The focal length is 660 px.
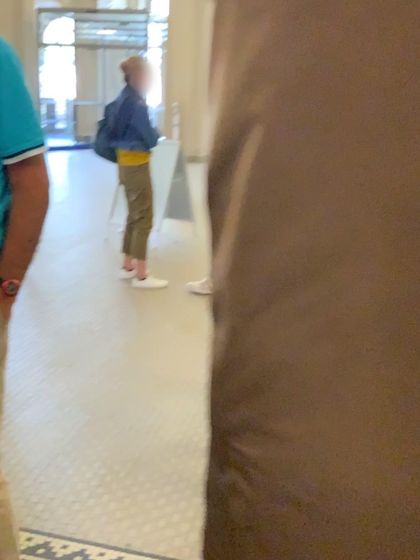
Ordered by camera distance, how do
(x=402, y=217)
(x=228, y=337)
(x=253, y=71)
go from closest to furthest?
(x=402, y=217), (x=253, y=71), (x=228, y=337)

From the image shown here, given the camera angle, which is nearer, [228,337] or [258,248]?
[258,248]

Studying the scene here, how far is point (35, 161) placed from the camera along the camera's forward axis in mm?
1532

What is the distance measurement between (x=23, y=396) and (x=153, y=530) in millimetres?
1230

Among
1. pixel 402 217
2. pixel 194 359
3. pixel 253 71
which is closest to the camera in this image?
pixel 402 217

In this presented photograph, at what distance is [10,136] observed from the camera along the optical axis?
1.46m

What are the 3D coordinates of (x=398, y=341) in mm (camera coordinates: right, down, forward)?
(100, 33, 350)

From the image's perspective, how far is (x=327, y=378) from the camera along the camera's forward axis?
36 centimetres

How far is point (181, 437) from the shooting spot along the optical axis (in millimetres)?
2797

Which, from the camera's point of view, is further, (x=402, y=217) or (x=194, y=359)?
(x=194, y=359)

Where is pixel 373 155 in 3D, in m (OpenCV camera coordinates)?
(0.08, -0.06, 0.34)

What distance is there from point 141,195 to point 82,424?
7.92ft

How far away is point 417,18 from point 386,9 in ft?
0.05

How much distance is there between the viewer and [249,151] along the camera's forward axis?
14.6 inches

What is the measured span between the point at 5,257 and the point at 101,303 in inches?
118

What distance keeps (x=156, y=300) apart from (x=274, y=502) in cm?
426

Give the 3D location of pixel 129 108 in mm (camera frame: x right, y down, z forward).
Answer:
(-567, -1199, 4646)

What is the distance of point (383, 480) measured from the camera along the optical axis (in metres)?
0.37

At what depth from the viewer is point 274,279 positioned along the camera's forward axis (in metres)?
0.37

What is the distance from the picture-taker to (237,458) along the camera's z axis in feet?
1.42

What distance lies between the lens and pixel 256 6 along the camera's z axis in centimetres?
36

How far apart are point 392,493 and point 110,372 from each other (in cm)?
315
